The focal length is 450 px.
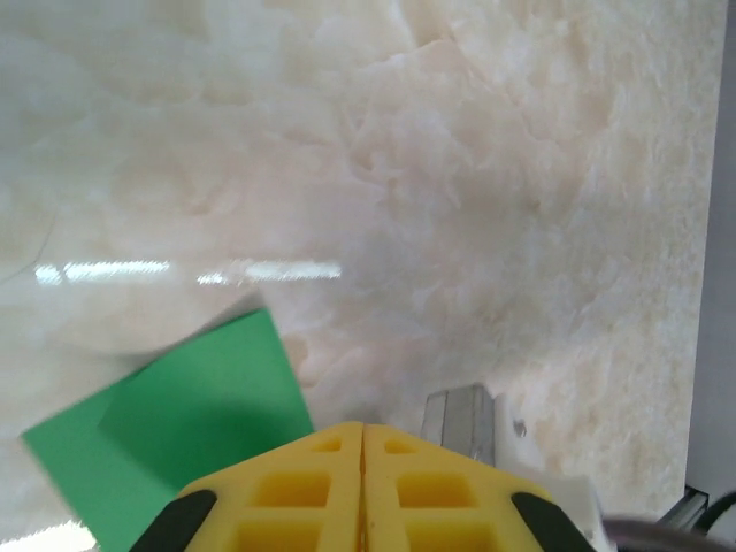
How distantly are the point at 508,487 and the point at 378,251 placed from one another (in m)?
0.176

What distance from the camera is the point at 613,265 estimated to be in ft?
1.317

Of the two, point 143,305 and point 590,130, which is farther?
point 590,130

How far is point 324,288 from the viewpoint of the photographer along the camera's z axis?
8.51 inches

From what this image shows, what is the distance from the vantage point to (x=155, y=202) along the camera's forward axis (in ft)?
0.548

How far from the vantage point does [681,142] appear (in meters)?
0.474

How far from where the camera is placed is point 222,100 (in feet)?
0.585

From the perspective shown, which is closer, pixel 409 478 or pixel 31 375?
pixel 409 478

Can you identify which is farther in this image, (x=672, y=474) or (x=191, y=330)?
(x=672, y=474)

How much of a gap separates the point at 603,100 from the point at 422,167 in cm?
21.7

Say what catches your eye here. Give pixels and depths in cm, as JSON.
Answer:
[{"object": "green sheet", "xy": [185, 427], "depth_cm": 18.2}]

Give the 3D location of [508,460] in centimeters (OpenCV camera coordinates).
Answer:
(4.9, 6.0, 14.9)

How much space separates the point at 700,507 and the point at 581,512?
0.719m

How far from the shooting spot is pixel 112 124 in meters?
0.156

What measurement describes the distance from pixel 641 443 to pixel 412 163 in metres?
0.435

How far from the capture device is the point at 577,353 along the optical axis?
1.237 feet

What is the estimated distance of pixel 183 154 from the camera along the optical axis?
0.171 meters

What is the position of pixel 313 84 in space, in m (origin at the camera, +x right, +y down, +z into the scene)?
(-0.021, -0.088, 0.202)
